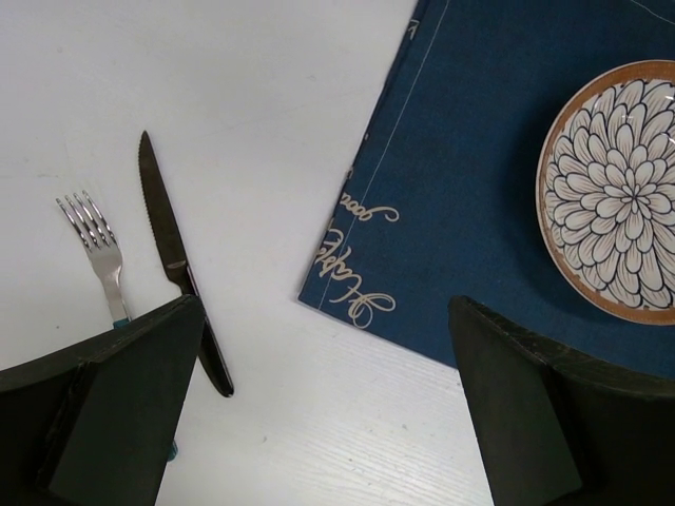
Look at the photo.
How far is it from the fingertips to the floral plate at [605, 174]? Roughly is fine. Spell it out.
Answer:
Thirty-one centimetres
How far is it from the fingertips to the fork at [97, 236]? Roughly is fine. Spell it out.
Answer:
Twenty-five centimetres
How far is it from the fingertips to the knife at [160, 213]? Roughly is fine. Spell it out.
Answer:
Twenty-two centimetres
